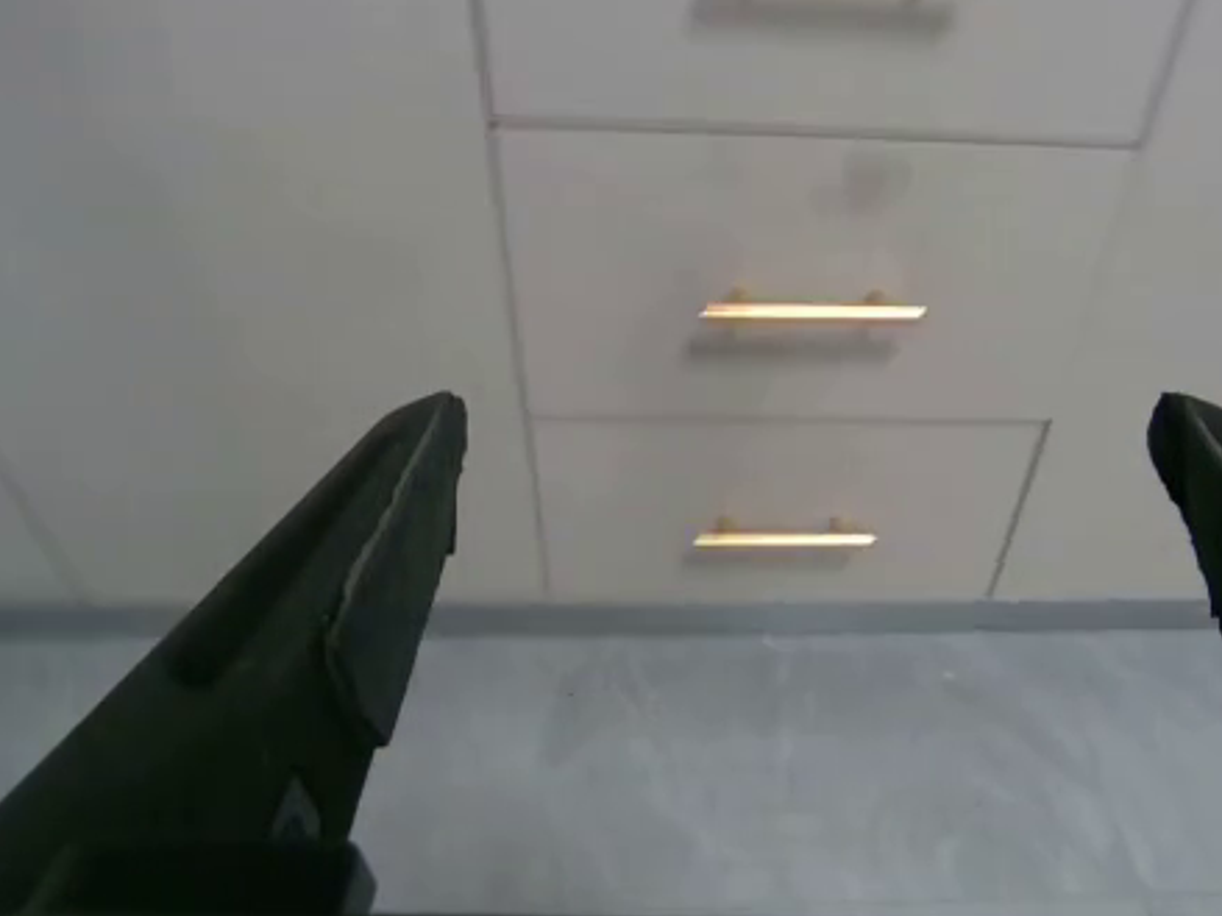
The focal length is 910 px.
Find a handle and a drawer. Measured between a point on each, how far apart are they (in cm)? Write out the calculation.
Handle: at (842, 535), depth ≈ 81.0 cm
Drawer: at (922, 483), depth ≈ 78.3 cm
Difference in the image plane ≈ 8.2 cm
Depth difference = 81.0 − 78.3 = 2.7 cm
Total distance = √(difference in the image plane² + depth difference²) = √(8.2² + 2.7²) = 8.6 cm
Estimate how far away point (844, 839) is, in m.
0.746
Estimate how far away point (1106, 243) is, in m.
0.642
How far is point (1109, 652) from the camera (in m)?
0.895
